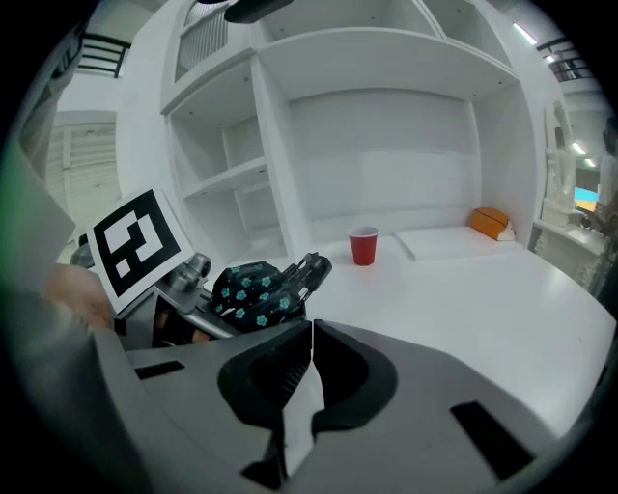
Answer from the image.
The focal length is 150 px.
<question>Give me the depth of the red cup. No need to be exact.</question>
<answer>That's 12 in.</answer>
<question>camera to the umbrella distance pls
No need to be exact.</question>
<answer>It's roughly 4 in from the lens.</answer>
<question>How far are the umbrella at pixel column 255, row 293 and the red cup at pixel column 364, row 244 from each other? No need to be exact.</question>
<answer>About 10 in, straight-line.</answer>
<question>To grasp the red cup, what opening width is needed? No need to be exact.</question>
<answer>Something like 2 in.</answer>
